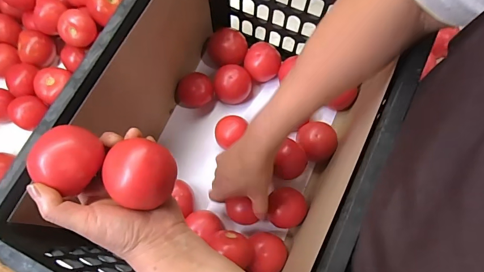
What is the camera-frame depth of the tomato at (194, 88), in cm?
60.8
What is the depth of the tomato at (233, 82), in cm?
60.7
